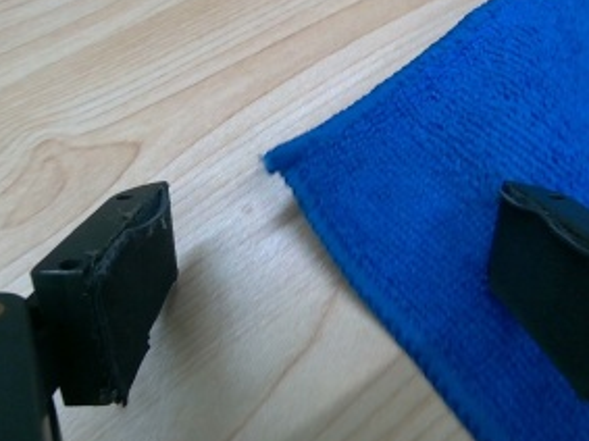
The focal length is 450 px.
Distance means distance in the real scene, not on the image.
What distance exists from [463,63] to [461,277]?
6.1cm

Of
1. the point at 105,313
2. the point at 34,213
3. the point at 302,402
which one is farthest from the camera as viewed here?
the point at 34,213

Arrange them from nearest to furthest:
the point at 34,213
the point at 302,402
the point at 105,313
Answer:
the point at 105,313 < the point at 302,402 < the point at 34,213

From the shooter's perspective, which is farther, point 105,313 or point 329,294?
point 329,294

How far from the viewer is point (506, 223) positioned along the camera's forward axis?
0.082 metres

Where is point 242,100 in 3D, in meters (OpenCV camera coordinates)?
(-0.015, -0.034, 0.127)

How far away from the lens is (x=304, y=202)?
0.111m

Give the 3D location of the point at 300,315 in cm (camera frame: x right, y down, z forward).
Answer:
(0.1, 2.1, 10.0)

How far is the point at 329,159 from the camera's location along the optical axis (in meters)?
0.115

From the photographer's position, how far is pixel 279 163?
4.54 inches

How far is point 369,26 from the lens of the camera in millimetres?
138

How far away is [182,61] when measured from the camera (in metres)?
0.135

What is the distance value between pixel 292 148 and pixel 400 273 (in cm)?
4.1

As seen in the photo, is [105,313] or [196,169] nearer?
[105,313]

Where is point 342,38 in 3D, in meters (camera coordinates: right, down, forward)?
(0.014, -0.055, 0.136)

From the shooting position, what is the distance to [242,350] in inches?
3.83

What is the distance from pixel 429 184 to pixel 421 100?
22mm

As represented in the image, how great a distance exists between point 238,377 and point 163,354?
0.056ft

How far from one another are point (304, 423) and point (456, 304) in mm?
41

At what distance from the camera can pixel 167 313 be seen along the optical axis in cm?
10.2

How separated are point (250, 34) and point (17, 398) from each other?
0.118 meters

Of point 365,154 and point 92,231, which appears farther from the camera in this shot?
point 365,154

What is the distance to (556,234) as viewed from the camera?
72 millimetres
